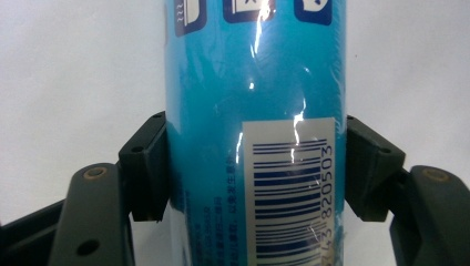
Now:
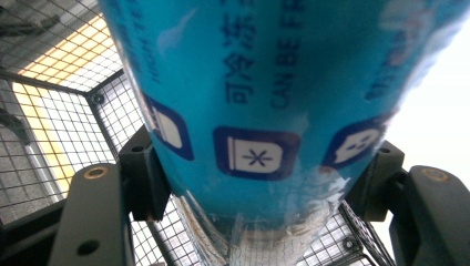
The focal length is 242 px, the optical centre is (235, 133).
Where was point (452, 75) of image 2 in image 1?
out of view
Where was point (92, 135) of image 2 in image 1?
out of view
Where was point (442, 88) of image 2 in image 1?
out of view
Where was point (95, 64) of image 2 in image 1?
out of view
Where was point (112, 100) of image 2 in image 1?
out of view
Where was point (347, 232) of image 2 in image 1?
out of view
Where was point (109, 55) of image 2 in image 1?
out of view
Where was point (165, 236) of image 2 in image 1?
out of view
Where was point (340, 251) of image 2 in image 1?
out of view
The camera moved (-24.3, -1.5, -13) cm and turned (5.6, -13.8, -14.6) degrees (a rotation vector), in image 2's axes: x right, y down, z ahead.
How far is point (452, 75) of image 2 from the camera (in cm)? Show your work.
Same point in image 1: out of view, so can't triangulate
Depth ≈ 24.5 cm
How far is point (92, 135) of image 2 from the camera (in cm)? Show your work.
Same point in image 1: out of view, so can't triangulate
Depth ≈ 29.2 cm
